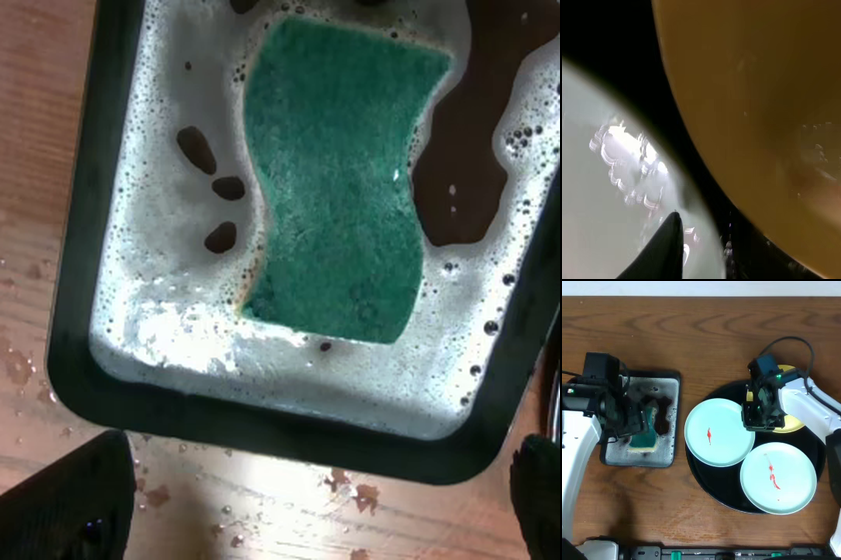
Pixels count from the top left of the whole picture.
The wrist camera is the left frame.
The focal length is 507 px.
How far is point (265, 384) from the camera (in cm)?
23.3
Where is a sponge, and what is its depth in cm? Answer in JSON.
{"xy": [336, 177], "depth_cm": 21.0}
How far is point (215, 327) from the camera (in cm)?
22.4
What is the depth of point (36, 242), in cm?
21.5
